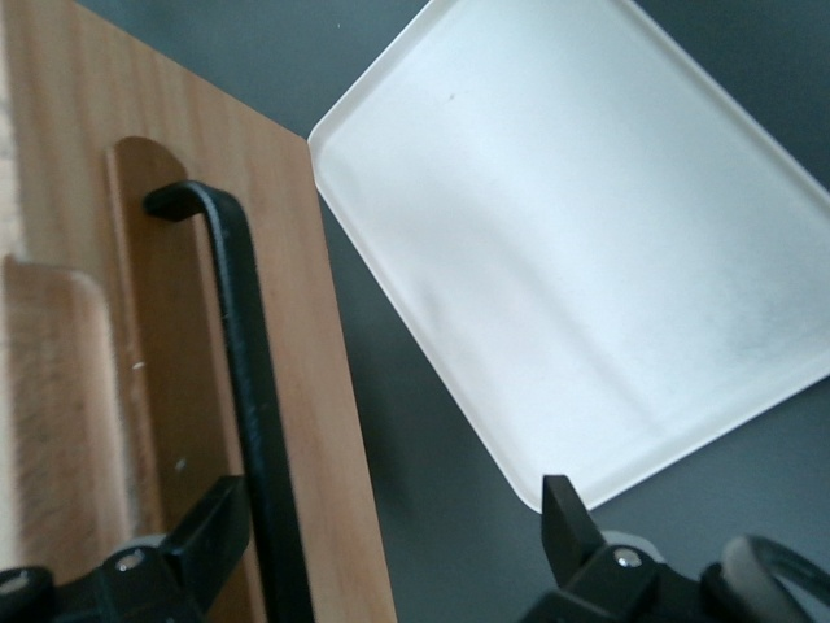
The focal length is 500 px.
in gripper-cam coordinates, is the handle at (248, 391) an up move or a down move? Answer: Up
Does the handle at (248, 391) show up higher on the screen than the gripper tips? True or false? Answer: True
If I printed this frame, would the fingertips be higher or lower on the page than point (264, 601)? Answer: Higher
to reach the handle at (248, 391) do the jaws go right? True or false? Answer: False
